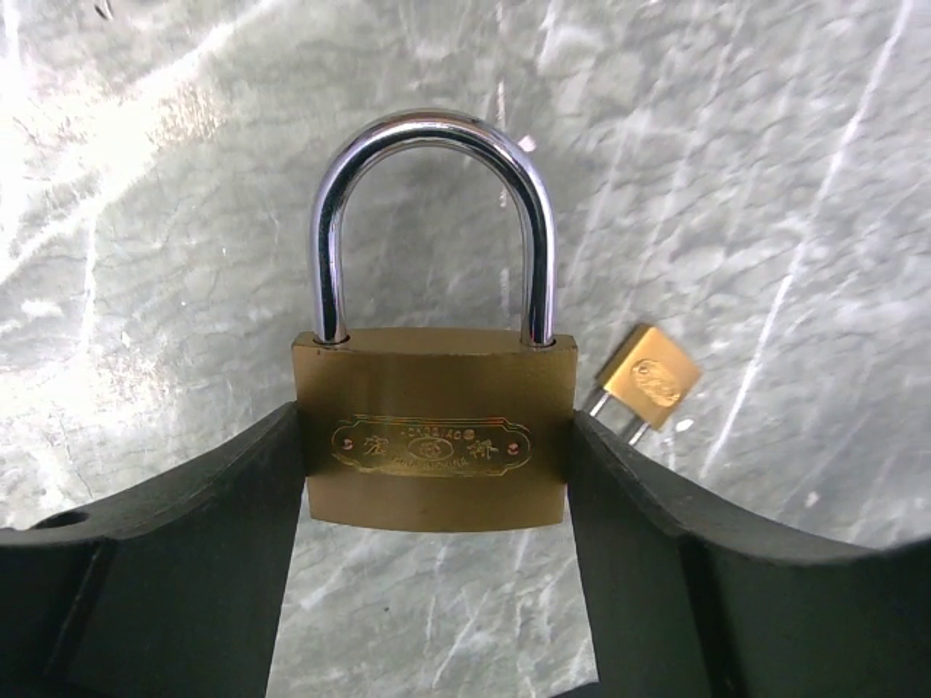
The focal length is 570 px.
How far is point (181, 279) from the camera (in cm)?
17.2
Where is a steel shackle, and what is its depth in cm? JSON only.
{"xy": [399, 131], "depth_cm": 11.9}
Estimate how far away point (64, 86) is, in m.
0.150
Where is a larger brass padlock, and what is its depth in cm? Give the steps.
Location: (434, 428)
Edges: (434, 111), (434, 530)
Size in the image = 530 - 111 = 419 px
Real size ≈ 9.9 cm
Depth = focal length × real size / size in the image = 570 × 9.9 / 419 = 13.5 cm
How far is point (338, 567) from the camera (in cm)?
21.8
